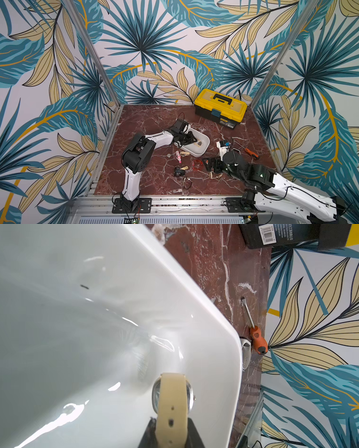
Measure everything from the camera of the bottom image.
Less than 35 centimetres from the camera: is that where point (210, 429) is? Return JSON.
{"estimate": true}
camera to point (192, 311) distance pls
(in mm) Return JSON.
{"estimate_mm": 97}
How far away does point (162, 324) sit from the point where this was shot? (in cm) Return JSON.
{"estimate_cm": 12.9}
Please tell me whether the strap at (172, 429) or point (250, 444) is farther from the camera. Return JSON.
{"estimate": "point (250, 444)"}
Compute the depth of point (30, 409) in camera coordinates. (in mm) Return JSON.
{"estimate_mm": 80}
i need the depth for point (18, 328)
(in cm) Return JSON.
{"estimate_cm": 7.2}
